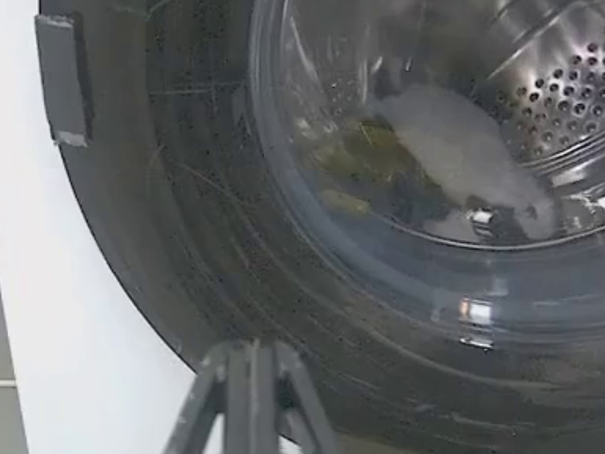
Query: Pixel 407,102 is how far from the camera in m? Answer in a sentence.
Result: It's 0.435 m away.
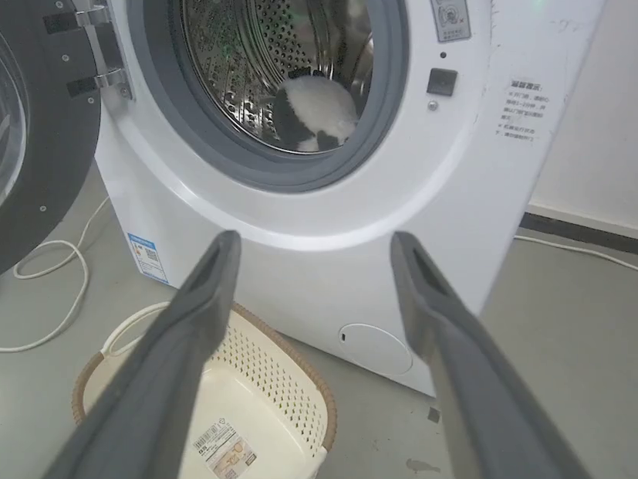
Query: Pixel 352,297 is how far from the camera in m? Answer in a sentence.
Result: It's 0.523 m away.
